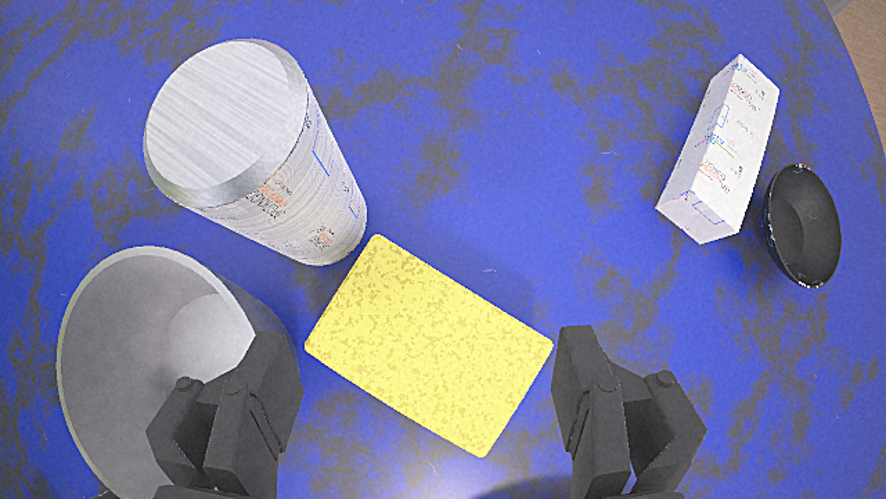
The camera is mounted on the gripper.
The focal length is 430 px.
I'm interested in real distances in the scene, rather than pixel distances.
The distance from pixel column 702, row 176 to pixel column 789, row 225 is 12 cm.
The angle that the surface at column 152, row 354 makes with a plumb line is 11°.
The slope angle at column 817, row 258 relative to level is 51°.
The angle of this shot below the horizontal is 81°.
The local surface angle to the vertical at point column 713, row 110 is 0°.
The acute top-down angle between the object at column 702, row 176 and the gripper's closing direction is 54°.
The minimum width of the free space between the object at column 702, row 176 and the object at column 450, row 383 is 11 cm.
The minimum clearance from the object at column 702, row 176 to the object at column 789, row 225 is 2 cm.
